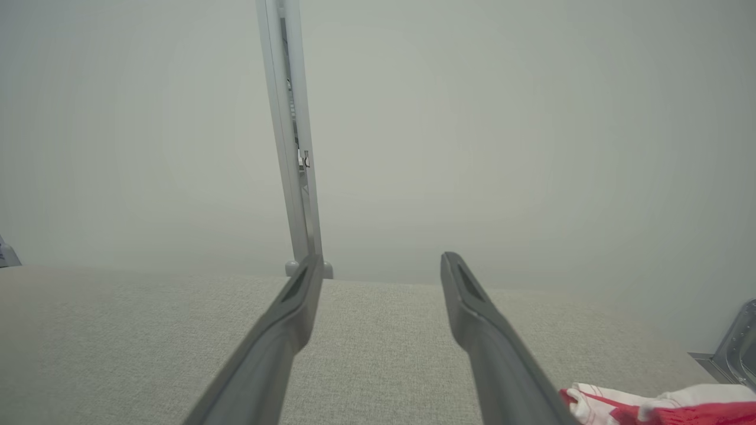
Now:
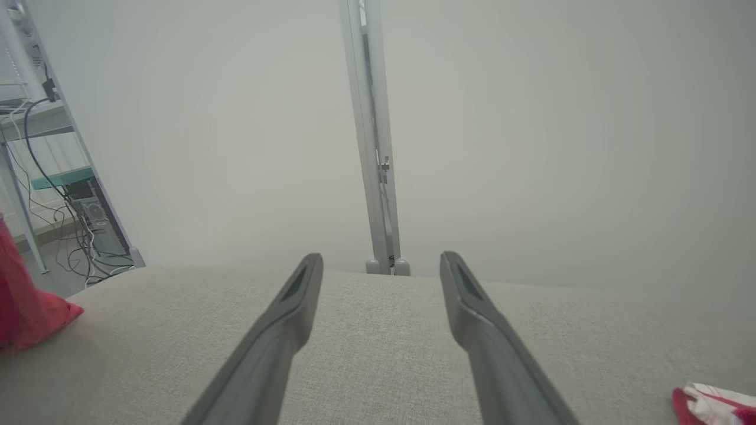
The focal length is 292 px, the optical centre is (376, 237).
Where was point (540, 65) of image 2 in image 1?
[456, 72]
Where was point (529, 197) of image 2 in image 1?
[447, 202]
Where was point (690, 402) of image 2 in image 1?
[572, 404]
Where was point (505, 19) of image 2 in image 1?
[424, 23]
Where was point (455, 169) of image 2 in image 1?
[377, 171]
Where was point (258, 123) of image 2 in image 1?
[160, 107]
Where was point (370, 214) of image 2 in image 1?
[289, 214]
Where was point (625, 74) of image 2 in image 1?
[531, 88]
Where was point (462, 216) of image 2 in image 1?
[384, 219]
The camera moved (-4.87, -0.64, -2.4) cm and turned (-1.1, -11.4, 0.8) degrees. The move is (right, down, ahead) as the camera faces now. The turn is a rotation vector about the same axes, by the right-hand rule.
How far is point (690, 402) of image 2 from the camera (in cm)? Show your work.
Match in image 1: (572, 404)
Lens distortion: too large to triangulate
Depth by eye ≈ 19.7 cm
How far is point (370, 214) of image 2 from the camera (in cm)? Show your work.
Match in image 1: (289, 214)
Lens distortion: small
Corrected for the turn = (289, 214) rotated by (1.1, 11.4, -0.8) degrees = (349, 210)
Disparity in x = 349 - 370 = -21 px
Pixels from centre = 349 - 376 = -27 px
Depth = (focal length * move right - pixels from centre * move ahead) / disparity = (292 * (-4.87) - (-27) * (-2.4)) / (-21) = (-1422.04 - 64.8) / (-21) = -1486.84 / (-21) = 70.8 cm
